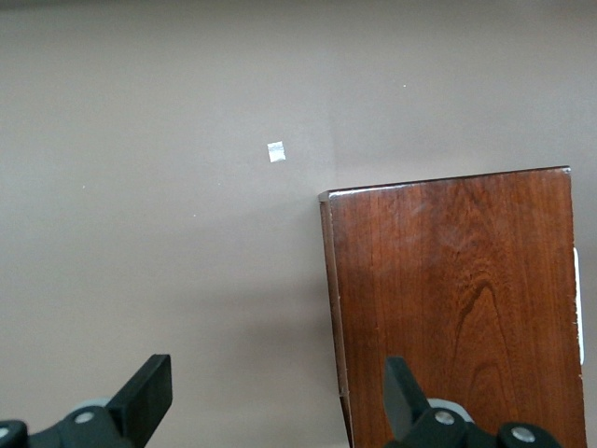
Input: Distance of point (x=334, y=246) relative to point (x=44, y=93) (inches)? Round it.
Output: 21in
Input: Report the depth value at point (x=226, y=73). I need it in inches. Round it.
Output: 22in
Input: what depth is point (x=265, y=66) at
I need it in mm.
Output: 569mm
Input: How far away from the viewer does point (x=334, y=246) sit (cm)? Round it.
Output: 38cm
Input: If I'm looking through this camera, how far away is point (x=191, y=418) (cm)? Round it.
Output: 60cm
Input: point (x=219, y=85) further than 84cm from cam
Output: Nope
